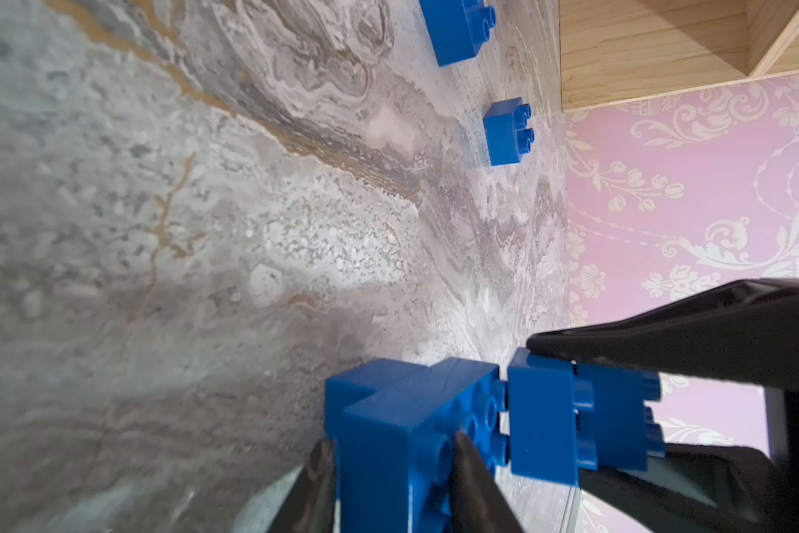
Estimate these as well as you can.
In a depth map where nearer surfaces are rendered brighter, which of the wide blue studded brick at <395, 448> or the large blue lego brick at <460, 21> would appear darker? Format: JSON
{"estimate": "the large blue lego brick"}
If the wide blue studded brick at <395, 448> were perfectly sharp in this shot, would any blur on the large blue lego brick at <460, 21> come from it being in front of the focus or behind the focus? Format: JSON
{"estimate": "behind the focus"}
